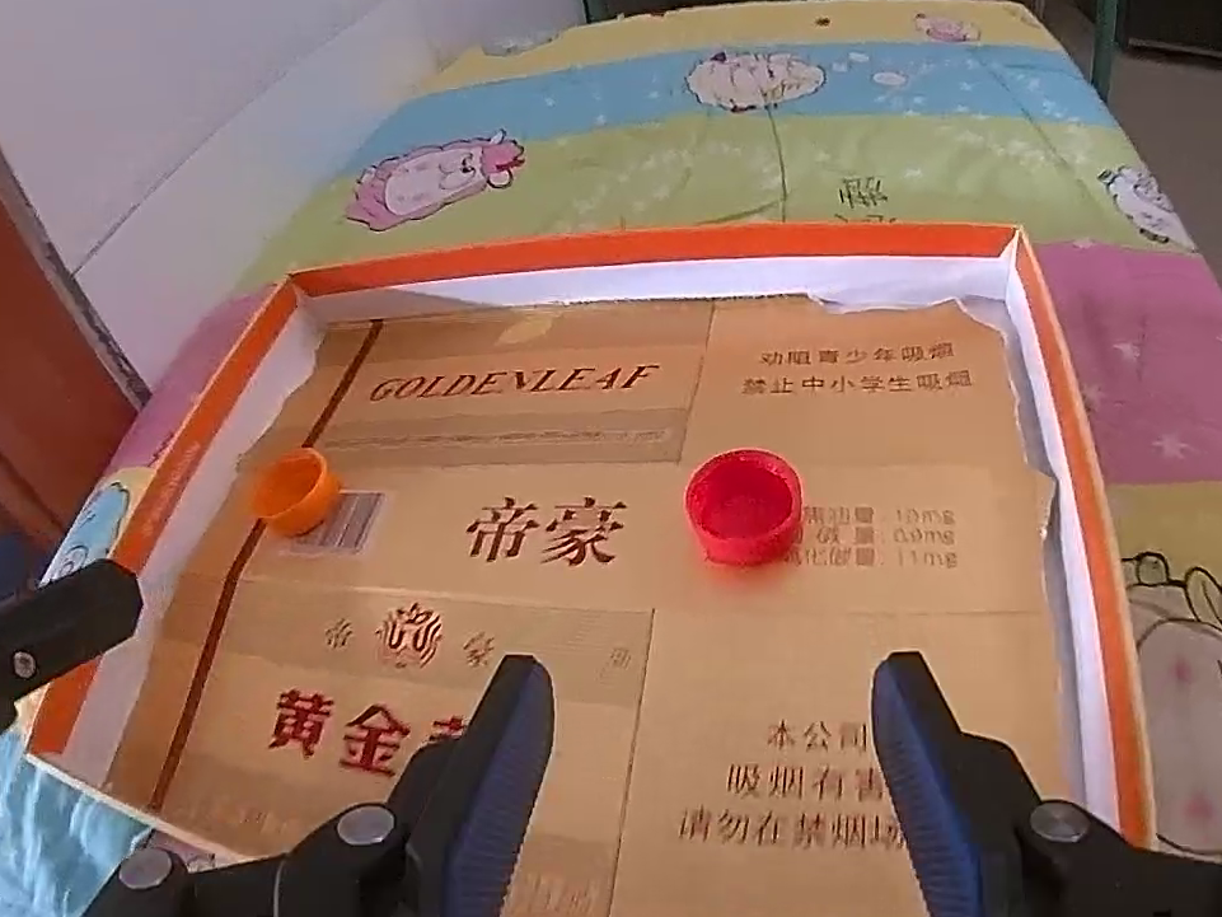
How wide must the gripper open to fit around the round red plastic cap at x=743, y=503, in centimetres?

about 3.2 cm

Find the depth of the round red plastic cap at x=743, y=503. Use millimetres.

about 217 mm

